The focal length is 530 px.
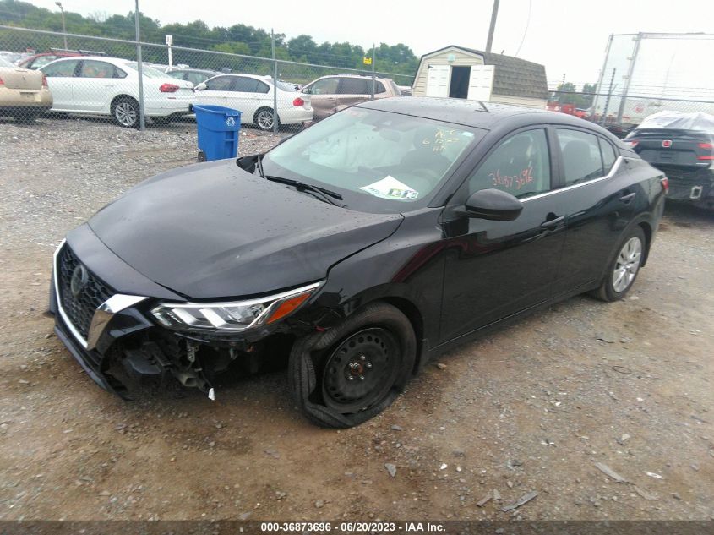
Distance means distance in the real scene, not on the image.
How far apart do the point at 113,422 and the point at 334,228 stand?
4.92 ft

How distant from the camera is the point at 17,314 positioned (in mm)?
3617

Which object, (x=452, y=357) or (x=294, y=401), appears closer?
(x=294, y=401)

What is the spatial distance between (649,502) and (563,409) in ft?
2.42

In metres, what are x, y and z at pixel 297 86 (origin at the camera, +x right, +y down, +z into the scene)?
(-1.79, -5.48, 16.06)

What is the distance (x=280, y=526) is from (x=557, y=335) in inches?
108

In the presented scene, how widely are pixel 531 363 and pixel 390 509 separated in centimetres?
175

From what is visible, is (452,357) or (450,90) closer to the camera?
(452,357)

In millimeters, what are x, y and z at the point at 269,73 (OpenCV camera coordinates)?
(-2350, -5197, 14164)

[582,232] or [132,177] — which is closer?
[582,232]

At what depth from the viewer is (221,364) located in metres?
2.49

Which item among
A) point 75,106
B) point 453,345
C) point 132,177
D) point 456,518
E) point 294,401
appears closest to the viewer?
point 456,518

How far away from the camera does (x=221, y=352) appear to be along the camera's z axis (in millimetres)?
2455

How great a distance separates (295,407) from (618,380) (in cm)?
219

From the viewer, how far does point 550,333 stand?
4172mm

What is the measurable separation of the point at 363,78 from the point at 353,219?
42.7 feet

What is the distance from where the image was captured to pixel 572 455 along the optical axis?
283cm

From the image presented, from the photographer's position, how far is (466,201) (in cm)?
305

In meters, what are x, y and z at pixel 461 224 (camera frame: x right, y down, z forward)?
(0.61, -0.25, 3.07)

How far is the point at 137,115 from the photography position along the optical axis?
38.4 ft

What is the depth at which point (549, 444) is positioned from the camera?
2896 millimetres

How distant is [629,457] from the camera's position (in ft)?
9.32

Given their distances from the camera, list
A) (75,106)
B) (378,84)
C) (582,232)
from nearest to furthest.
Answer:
(582,232), (75,106), (378,84)
